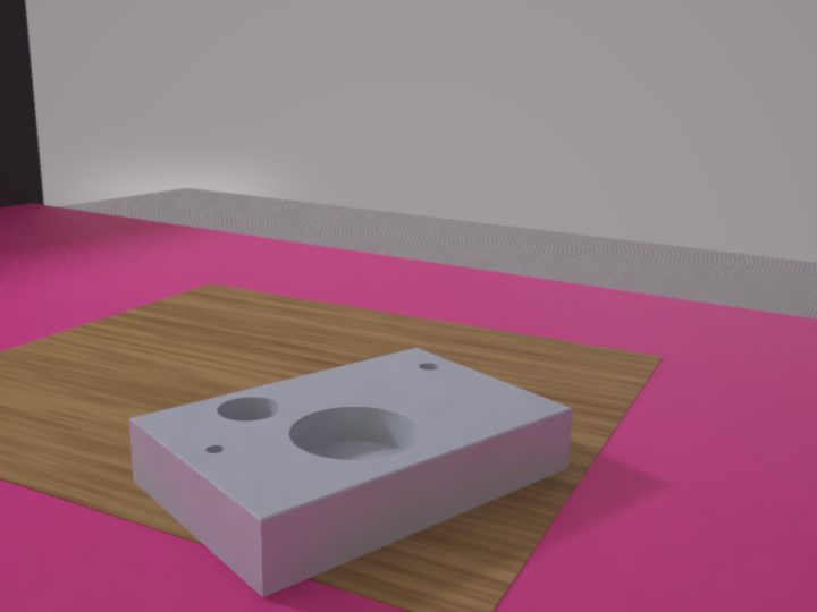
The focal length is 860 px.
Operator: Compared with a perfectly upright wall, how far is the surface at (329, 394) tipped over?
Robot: About 90°.
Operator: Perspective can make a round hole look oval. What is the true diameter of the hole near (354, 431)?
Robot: About 3.8 cm.
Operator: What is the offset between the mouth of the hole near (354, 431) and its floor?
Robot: About 1.2 cm.
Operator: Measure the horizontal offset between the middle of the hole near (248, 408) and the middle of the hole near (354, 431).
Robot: About 3.7 cm.
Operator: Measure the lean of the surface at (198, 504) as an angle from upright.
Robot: About 0°.
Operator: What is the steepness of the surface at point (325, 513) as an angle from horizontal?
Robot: About 90°.
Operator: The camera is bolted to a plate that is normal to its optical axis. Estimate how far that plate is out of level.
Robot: About 74°.
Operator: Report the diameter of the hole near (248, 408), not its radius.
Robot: About 1.9 cm.
